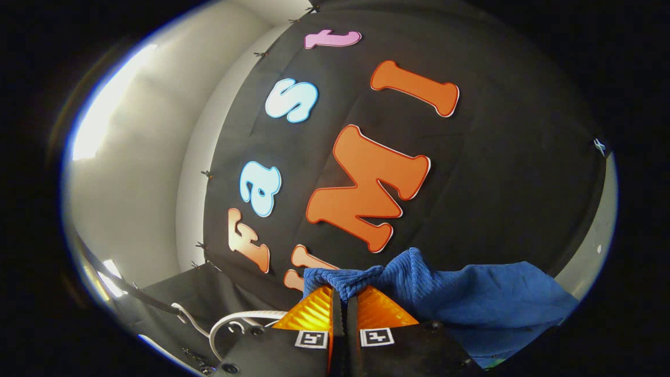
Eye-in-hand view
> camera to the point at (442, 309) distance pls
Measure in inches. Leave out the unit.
3.9
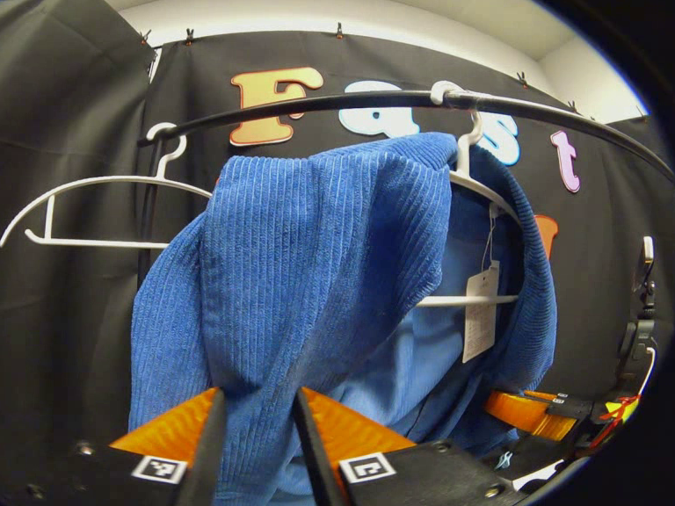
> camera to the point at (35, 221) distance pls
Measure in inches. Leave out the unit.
12.4
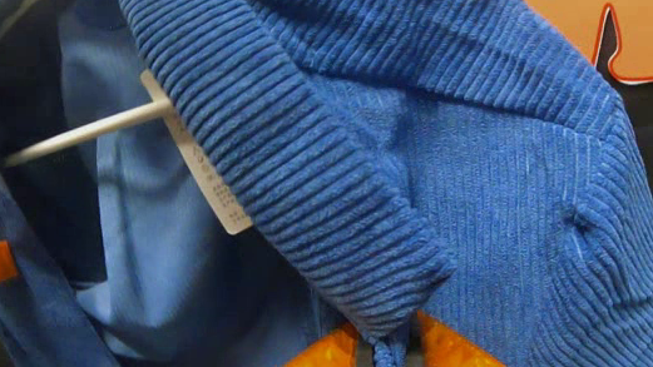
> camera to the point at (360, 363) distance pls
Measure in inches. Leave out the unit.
4.3
